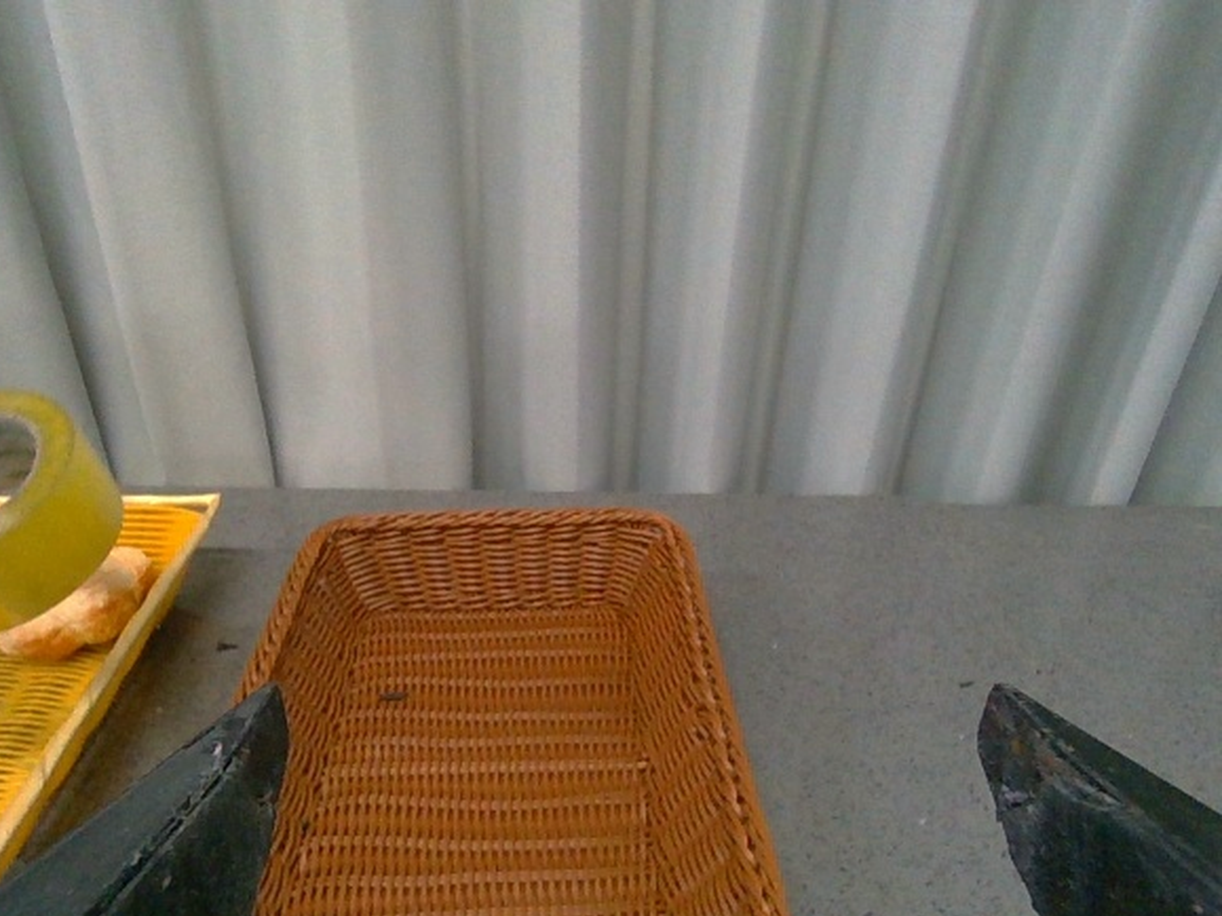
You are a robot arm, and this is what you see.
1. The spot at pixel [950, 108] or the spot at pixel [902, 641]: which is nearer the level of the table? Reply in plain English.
Of the spot at pixel [950, 108] and the spot at pixel [902, 641], the spot at pixel [902, 641] is lower.
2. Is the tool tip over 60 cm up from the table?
no
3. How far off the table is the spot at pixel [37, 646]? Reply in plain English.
Measured up from the table, the spot at pixel [37, 646] is at 3.2 cm.
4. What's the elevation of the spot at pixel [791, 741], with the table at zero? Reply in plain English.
The spot at pixel [791, 741] is 0.0 cm above the table.
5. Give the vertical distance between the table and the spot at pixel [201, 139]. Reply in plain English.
Measured up from the table, the spot at pixel [201, 139] is at 27.9 cm.
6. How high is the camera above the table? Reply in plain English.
The lens's height over the table is 34.0 cm.
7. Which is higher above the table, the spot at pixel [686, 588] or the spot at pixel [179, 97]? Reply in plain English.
The one that's higher is the spot at pixel [179, 97].
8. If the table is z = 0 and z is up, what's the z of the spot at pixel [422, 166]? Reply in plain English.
Measured up from the table, the spot at pixel [422, 166] is at 26.1 cm.
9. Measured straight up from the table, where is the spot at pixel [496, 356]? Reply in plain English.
Relative to the table, the height of the spot at pixel [496, 356] is 11.3 cm.
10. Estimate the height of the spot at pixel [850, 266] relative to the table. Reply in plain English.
Measured up from the table, the spot at pixel [850, 266] is at 19.1 cm.
